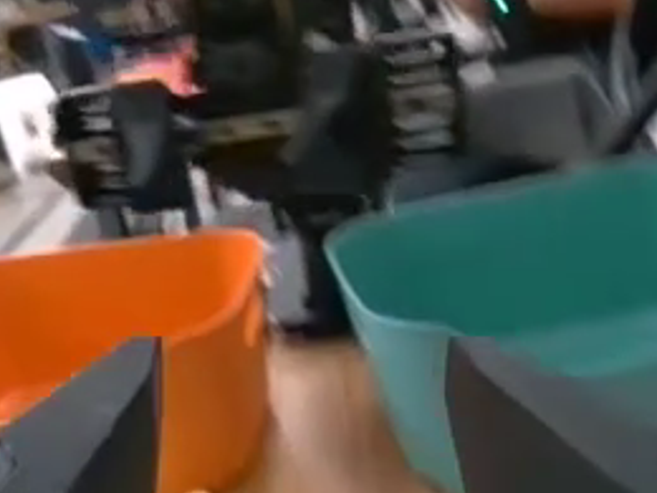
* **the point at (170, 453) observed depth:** 49.0 cm
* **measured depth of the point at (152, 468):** 9.6 cm
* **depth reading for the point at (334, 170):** 34.9 cm
